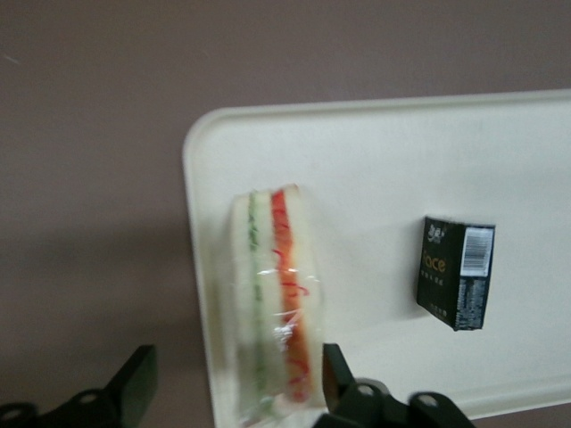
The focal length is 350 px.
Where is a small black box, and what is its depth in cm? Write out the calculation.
Position in the image: (456, 272)
Edges: (448, 324), (461, 223)
Apparent size = √((461 − 448)² + (324 − 223)²) = 102 px
Real size ≈ 6.9 cm
Depth = focal length × real size / apparent size = 350 × 6.9 / 102 = 23.7 cm
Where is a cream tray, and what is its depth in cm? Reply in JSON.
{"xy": [402, 160], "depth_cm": 27.5}
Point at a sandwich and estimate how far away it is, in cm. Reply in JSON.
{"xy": [272, 294], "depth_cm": 19.1}
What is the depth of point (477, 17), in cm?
27.5
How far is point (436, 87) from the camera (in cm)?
27.5
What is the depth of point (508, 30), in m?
0.279
